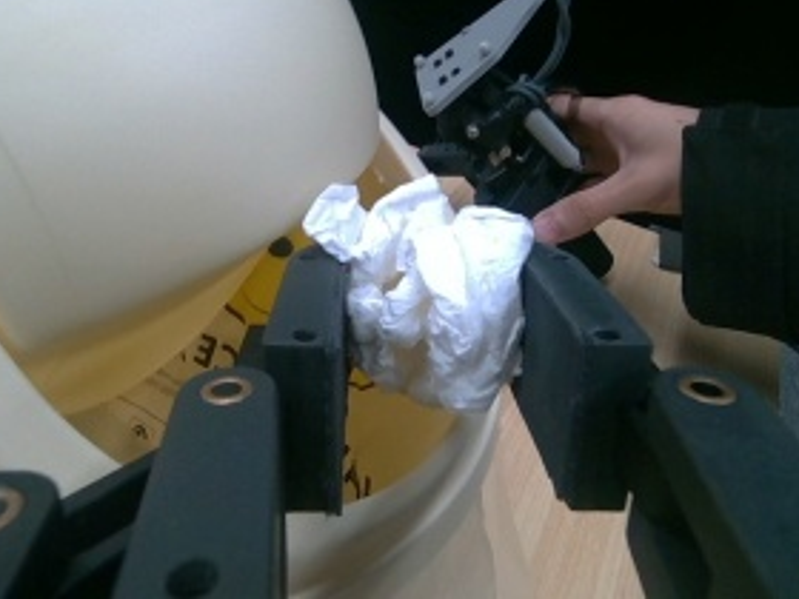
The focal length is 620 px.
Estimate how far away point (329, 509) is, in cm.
7.9
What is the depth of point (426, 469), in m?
0.107
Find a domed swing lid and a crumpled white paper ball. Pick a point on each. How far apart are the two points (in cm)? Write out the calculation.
Domed swing lid: pixel (115, 115), depth: about 8.4 cm
Crumpled white paper ball: pixel (432, 286), depth: about 9.1 cm
Offset in the image plane: about 5.0 cm
Depth offset = 9.1 - 8.4 = 0.7 cm
Total distance = sqrt(offset in the image plane^2 + depth offset^2) = sqrt(5.0^2 + 0.7^2) = 5.0 cm
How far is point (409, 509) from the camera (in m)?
0.103
